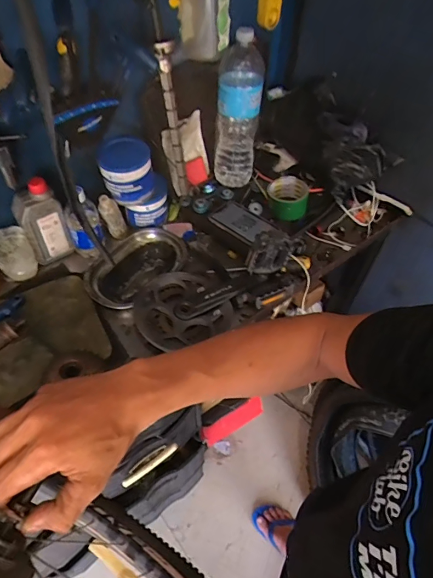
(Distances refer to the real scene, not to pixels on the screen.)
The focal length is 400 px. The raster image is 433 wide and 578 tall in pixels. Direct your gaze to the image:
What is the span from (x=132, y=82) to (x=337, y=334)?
0.58 metres

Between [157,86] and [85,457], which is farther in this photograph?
[157,86]

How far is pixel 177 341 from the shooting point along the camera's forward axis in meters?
0.69

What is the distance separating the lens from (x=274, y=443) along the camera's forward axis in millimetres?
1484

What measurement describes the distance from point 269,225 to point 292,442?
97.4cm

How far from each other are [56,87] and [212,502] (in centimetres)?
127.8

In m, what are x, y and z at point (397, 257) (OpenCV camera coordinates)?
(0.466, -0.081, 1.027)

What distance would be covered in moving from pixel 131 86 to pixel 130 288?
0.38 meters

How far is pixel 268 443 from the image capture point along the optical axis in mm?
1482

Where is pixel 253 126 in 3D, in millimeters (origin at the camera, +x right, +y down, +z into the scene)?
(82, -358, 881)

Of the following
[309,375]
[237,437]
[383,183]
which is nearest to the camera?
[309,375]

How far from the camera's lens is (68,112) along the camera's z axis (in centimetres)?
67.1

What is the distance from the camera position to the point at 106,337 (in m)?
0.73

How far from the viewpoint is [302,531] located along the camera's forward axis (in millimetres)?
477

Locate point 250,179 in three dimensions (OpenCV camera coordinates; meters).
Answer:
(0.084, -0.268, 0.976)

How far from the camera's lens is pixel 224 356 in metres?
0.40

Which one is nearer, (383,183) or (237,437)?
(383,183)

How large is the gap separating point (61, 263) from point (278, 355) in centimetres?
58.5

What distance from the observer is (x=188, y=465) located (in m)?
1.13

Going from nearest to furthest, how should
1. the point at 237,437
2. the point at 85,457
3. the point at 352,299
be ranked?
the point at 85,457 < the point at 352,299 < the point at 237,437

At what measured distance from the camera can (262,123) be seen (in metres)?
0.95

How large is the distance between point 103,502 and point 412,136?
984mm

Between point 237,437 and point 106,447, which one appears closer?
point 106,447
